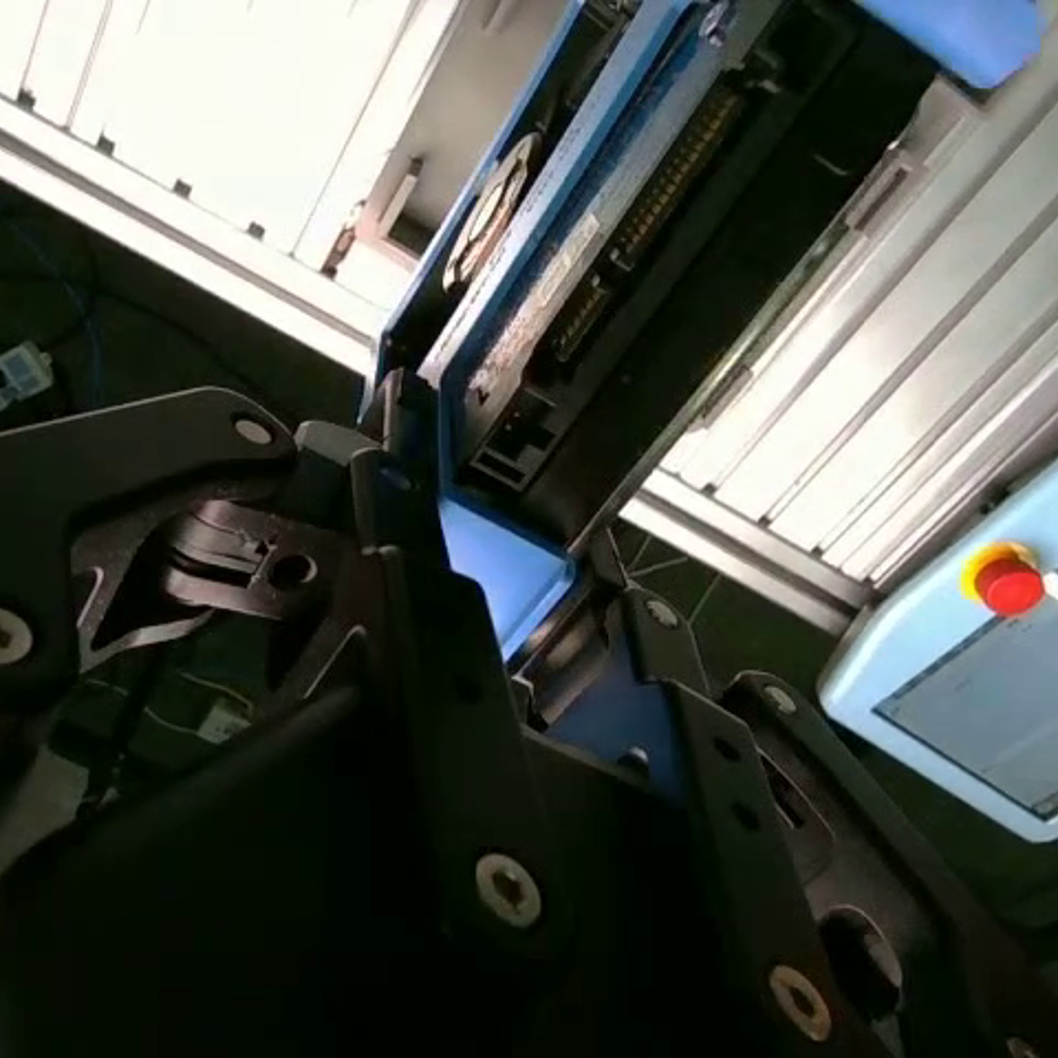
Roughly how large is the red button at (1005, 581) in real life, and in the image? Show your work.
True size ≈ 3.0 cm
Edges: (989, 565), (1031, 607)
Apparent size = √((1031 - 989)² + (607 - 565)²) = 59 px
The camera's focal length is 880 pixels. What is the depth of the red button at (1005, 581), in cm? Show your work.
Distance from the camera = focal length × true size / apparent size = 880 × 3.0 / 59 = 44.7 cm
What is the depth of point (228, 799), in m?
0.070
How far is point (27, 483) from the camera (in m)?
0.084
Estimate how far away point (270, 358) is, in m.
1.354
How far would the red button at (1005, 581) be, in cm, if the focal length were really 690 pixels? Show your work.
Distance from the camera = focal length × true size / apparent size = 690 × 3.0 / 59 = 35.1 cm
